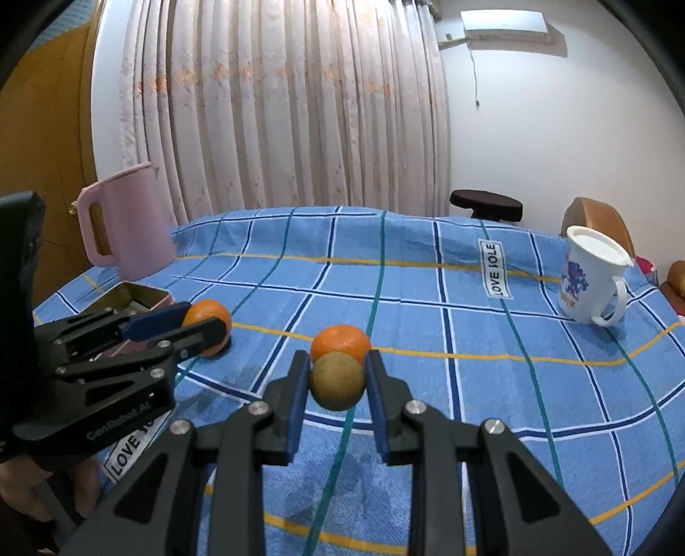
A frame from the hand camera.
| greater camera distance (the small round tan fruit located at (x=338, y=385), the surface at (x=488, y=249)) | surface at (x=488, y=249) |
| distance from camera to the surface at (x=296, y=189) (metres) | 1.277 |
| depth reading for the surface at (x=357, y=488) (metres) | 0.121 |
| Euclidean distance the surface at (x=353, y=509) to the small round tan fruit located at (x=338, y=385) (metres) | 0.083 |
| the surface at (x=365, y=272) z-depth (metres) | 0.342 |
| deeper object, the surface at (x=498, y=205) vs the surface at (x=353, y=509) | surface at (x=498, y=205) |
| the surface at (x=488, y=249) distance from the surface at (x=498, y=205) (metres) | 1.691 |
